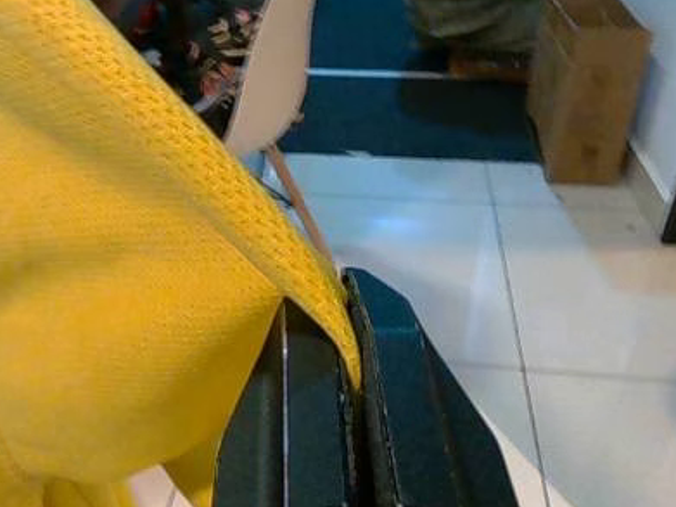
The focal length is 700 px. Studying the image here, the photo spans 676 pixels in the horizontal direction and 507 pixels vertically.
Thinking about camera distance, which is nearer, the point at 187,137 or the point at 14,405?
the point at 187,137

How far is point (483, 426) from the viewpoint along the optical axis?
0.08 m

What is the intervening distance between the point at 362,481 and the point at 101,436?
0.07m

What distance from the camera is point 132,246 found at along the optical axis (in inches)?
4.04

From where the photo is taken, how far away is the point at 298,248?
0.267 feet

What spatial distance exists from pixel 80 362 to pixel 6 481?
0.07 meters

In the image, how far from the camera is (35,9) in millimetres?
69

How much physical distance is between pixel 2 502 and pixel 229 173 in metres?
0.14

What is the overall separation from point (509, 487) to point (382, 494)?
0.01m

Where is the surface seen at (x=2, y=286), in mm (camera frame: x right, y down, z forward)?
(-58, 6, 116)

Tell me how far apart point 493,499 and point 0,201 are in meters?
0.08

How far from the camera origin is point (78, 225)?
0.340 feet

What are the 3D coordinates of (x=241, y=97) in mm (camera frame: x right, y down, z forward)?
(-139, -222, 976)

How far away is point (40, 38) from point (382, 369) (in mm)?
51

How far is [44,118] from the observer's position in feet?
0.30

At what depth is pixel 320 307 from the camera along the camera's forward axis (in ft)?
0.27

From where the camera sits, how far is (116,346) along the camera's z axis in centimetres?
11.2

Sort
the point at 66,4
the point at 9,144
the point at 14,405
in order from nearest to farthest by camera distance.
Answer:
1. the point at 66,4
2. the point at 9,144
3. the point at 14,405

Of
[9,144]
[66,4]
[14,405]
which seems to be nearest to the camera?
[66,4]

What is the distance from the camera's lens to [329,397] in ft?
0.25

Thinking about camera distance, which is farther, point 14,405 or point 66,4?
point 14,405

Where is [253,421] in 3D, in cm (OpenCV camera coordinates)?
(-0.9, 1.8, 7.5)
